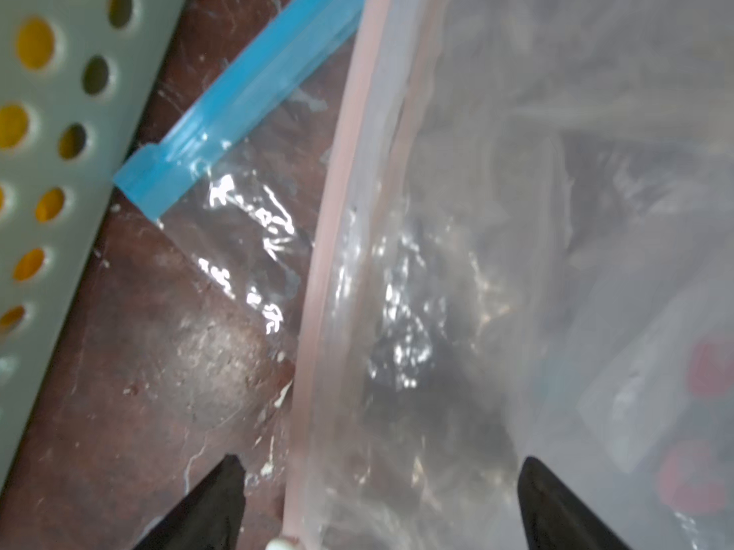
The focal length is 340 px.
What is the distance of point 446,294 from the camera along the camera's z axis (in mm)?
113

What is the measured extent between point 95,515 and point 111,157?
0.374 ft

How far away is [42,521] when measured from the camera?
119mm

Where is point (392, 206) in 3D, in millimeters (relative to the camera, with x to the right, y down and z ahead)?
(8, -20, 107)

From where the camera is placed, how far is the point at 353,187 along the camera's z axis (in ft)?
0.346

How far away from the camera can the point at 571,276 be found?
113 mm

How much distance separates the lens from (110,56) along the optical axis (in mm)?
80

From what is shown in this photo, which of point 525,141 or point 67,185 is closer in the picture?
point 67,185

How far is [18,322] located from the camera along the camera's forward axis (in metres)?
0.088

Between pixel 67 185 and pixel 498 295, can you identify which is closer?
pixel 67 185

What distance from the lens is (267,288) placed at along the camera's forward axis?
0.110 metres

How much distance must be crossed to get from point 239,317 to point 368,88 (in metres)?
0.078

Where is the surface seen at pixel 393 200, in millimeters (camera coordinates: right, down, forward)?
(8, -22, 107)

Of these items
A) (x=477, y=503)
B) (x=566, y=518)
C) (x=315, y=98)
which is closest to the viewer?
(x=566, y=518)

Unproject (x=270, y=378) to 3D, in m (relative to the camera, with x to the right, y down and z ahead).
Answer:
(-0.033, 0.033, 0.115)

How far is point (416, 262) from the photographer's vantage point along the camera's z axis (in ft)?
0.363

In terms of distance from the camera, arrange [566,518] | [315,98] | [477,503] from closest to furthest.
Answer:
[566,518], [315,98], [477,503]

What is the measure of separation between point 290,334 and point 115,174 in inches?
2.57

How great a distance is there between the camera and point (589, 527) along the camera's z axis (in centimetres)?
6.5

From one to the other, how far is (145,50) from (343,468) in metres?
0.133

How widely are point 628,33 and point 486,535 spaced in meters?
0.169

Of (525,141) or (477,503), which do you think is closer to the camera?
(525,141)
